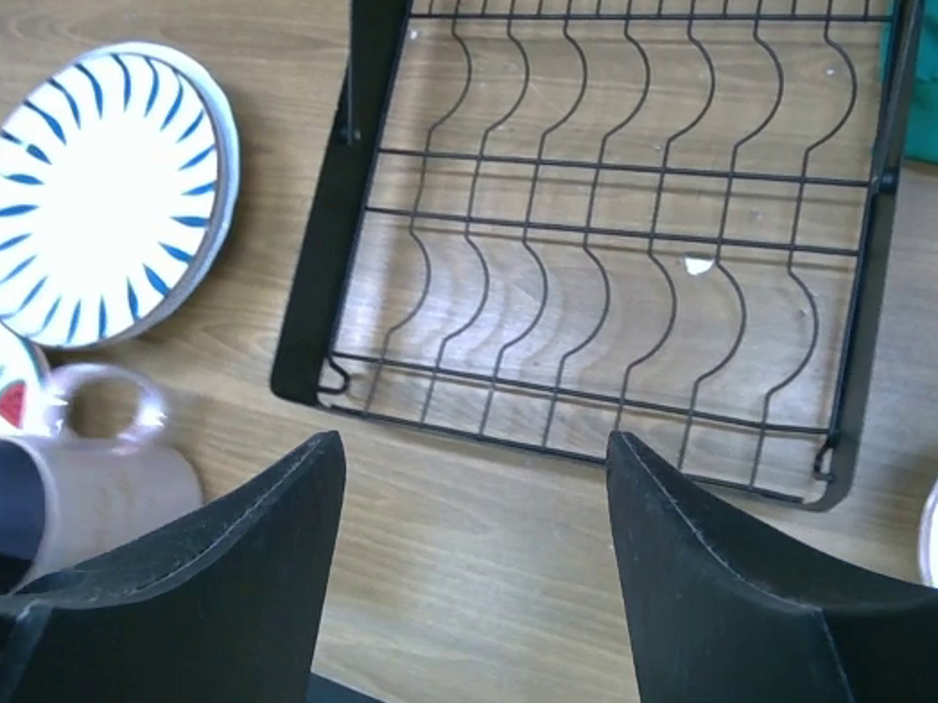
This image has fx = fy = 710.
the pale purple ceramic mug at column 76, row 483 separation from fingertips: 317 millimetres
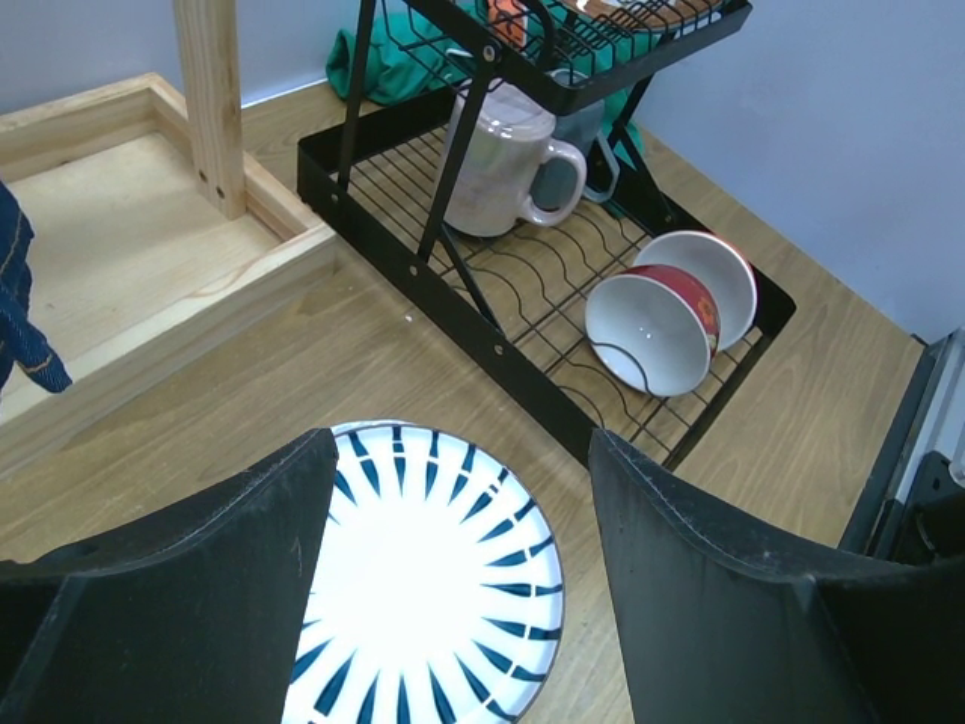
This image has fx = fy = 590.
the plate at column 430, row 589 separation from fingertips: 246 millimetres
